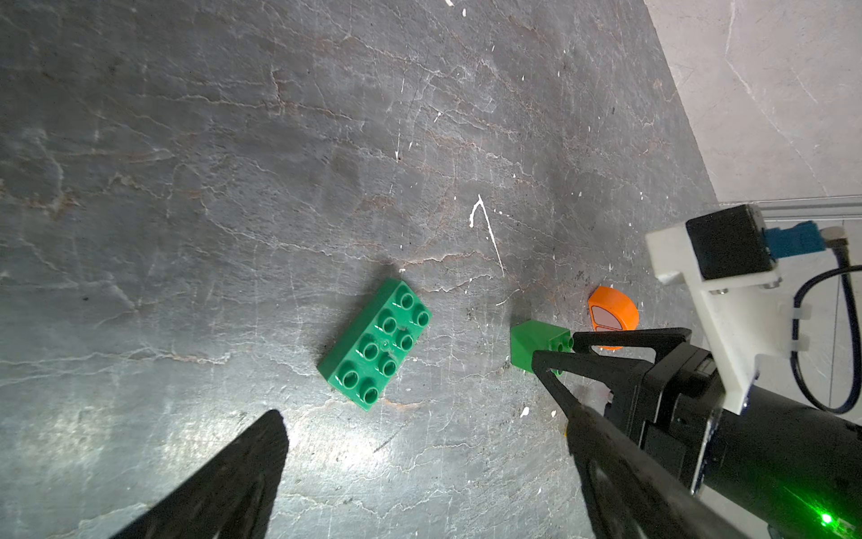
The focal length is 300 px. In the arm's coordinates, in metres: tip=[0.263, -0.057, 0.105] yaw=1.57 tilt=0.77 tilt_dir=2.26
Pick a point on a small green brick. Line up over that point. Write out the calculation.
Small green brick: at (360, 364)
Going straight down, the gripper lands at: (341, 361)
Error right in the picture: about 0.010 m
Error up in the picture: about -0.004 m
Picture right, in the arm's axes = (cos(yaw), sin(yaw)) = (cos(1.57), sin(1.57)) = (0.001, 1.000)
Picture up, in the arm's axes = (-sin(yaw), cos(yaw)) = (-1.000, 0.001)
Move = error right * picture right + error up * picture up = 0.010 * (0.001, 1.000) + (-0.004) * (-1.000, 0.001) = (0.004, 0.010) m
Goal = tip + move = (0.263, -0.057) + (0.004, 0.010) = (0.267, -0.047) m
Length of the move = sqrt(0.004^2 + 0.010^2) = 0.011 m
Lined up to begin with (within 0.02 m)? 0.011 < 0.02, so yes
